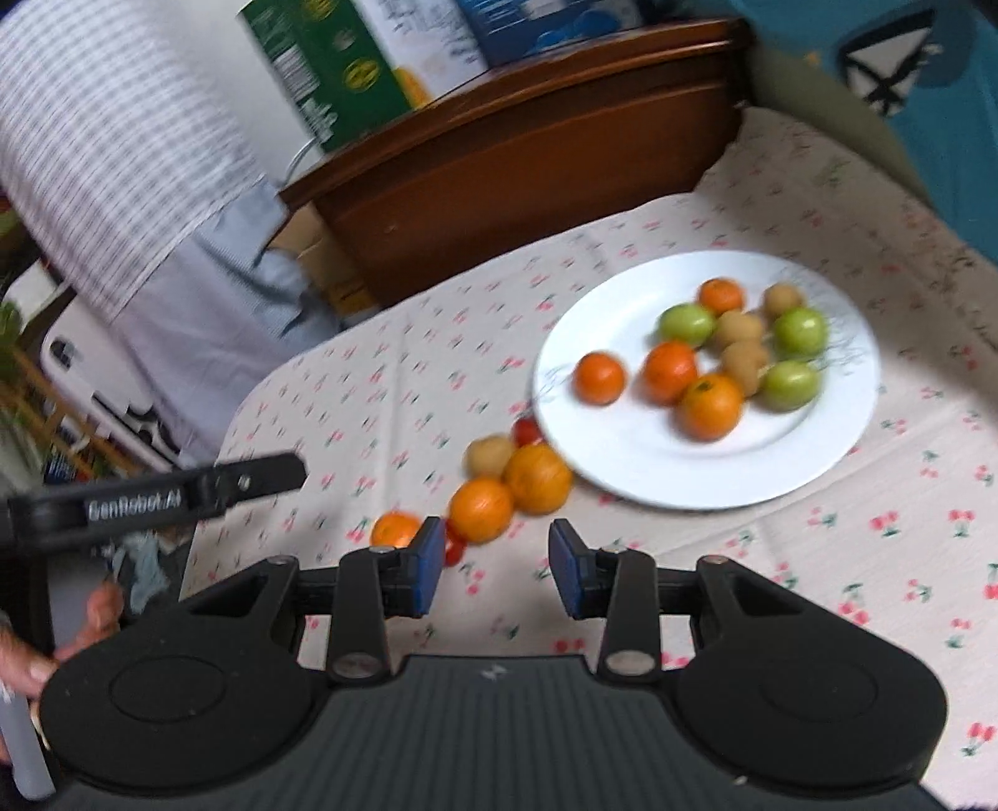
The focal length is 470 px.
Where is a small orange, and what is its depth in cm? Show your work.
Location: (479, 511)
Edge pixels: (448, 510), (513, 510)
Span in pixels = 513 - 448 = 65 px
Real span ≈ 3.2 cm
Distance = focal length * real span / span in pixels = 470 * 3.2 / 65 = 23.1 cm
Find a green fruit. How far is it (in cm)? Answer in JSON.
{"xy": [791, 384], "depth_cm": 19.0}
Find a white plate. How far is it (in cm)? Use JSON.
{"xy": [629, 448], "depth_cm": 22.7}
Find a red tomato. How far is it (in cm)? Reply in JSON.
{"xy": [524, 429], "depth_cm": 25.4}
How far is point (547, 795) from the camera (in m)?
0.035
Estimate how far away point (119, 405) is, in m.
0.678
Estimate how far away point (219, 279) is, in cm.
56.4
